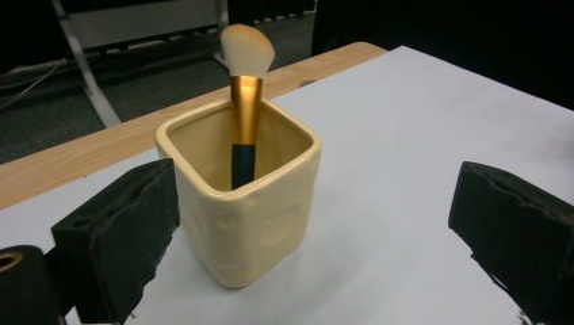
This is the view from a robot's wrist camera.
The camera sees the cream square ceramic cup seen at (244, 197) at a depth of 5.9 inches.
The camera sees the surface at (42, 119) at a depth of 53.4 inches.
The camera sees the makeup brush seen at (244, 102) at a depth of 7.7 inches.
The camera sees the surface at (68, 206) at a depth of 10.6 inches.
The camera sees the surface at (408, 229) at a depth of 10.8 inches.
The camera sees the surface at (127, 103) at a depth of 58.5 inches.
